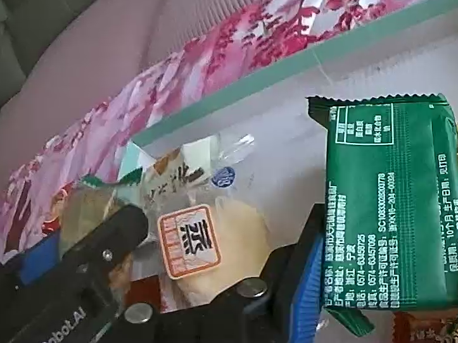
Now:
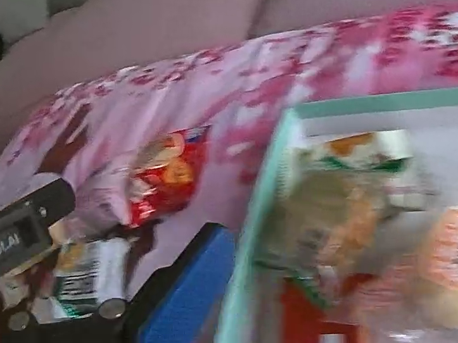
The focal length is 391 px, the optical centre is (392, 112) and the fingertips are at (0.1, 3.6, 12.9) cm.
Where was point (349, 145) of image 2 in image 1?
[166, 163]
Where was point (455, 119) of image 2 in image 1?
[253, 109]
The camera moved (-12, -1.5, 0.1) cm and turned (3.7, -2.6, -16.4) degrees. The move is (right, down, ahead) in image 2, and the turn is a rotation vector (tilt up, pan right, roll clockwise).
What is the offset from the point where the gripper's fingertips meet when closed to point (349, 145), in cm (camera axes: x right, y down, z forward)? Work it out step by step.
In image 1: (166, 163)
Lens distortion: too large to triangulate
Depth by eye ≈ 23.4 cm
Right of the camera = (x − centre x) × depth ÷ focal length = (349 − 392) × 23.4 ÷ 391 = -2.6 cm
Down from the camera = (y − centre y) × depth ÷ focal length = (145 − 112) × 23.4 ÷ 391 = 2.0 cm
From the fingertips = (right, down, depth) − fingertips = (-2.6, 2.0, 23.4) − (0.1, 3.6, 12.9) = (-2.7, -1.6, 10.5) cm
Between the fingers? no
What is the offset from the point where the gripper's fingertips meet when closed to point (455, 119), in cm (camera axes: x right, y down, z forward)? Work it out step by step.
In image 1: (253, 109)
Lens distortion: small
With the camera's turn undone = (253, 109) rotated by (-3.7, 2.6, 16.4) degrees = (275, 98)
Shift in x = 275 − 455 = -180 px
Pixels from centre = 275 − 392 = -117 px
Depth = (focal length × move right − pixels from centre × move ahead) ÷ shift = (391 × (-12) − (-117) × 0.1) ÷ (-180) = (-4692 − (-11.7)) ÷ (-180) = -4680.3 ÷ (-180) = 26.0 cm
Right of the camera = (x − centre x) × depth ÷ focal length = (455 − 392) × 26.0 ÷ 391 = 4.2 cm
Down from the camera = (y − centre y) × depth ÷ focal length = (119 − 112) × 26.0 ÷ 391 = 0.5 cm
From the fingertips = (right, down, depth) − fingertips = (4.2, 0.5, 26.0) − (0.1, 3.6, 12.9) = (4.1, -3.1, 13.1) cm
Between the fingers? no
